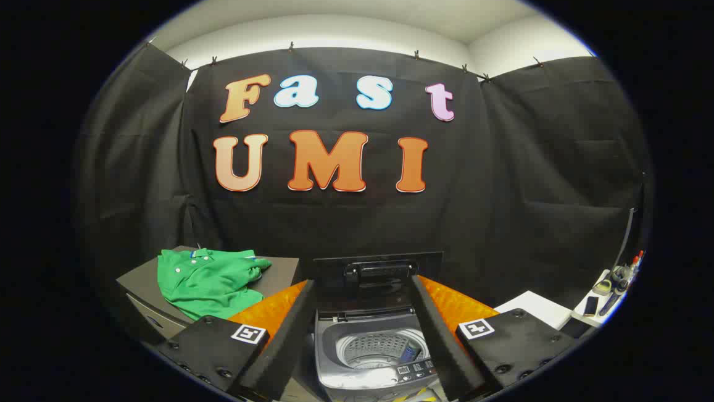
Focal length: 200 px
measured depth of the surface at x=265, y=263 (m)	0.41
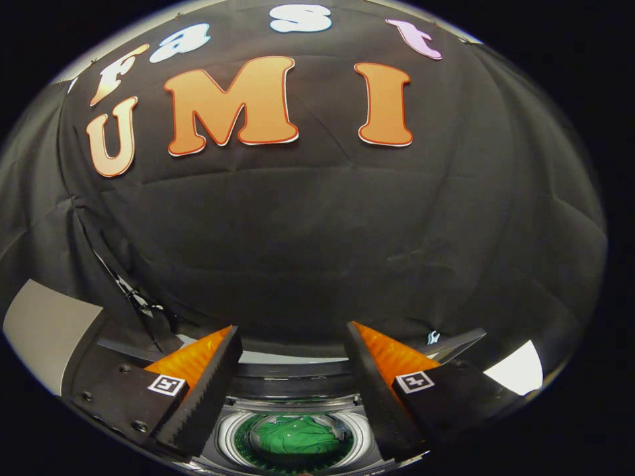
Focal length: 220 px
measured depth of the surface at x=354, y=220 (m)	0.66
